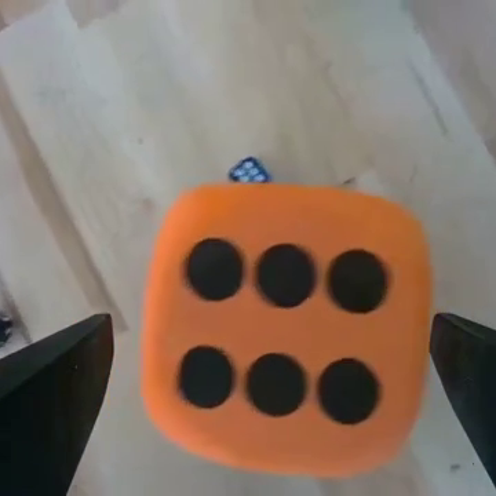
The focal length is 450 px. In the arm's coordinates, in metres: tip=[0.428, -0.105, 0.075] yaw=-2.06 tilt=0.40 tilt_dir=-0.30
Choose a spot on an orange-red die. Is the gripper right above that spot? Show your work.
Orange-red die: at (281, 331)
Spot straight below the gripper: (276, 326)
Error right in the picture ≈ 0.001 m
Error up in the picture ≈ -0.002 m
Picture right, in the arm's axes = (cos(yaw), sin(yaw)) = (cos(-2.06), sin(-2.06)) = (-0.470, -0.883)
Picture up, in the arm's axes = (-sin(yaw), cos(yaw)) = (0.883, -0.470)
Move = error right * picture right + error up * picture up = 0.001 * (-0.470, -0.883) + (-0.002) * (0.883, -0.470) = (-0.002, 0.000) m
Goal = tip + move = (0.428, -0.105) + (-0.002, 0.000) = (0.426, -0.105) m
Length of the move = sqrt((-0.002)^2 + 0.000^2) = 0.002 m
Lined up (within 0.02 m)? 0.002 < 0.02, so yes
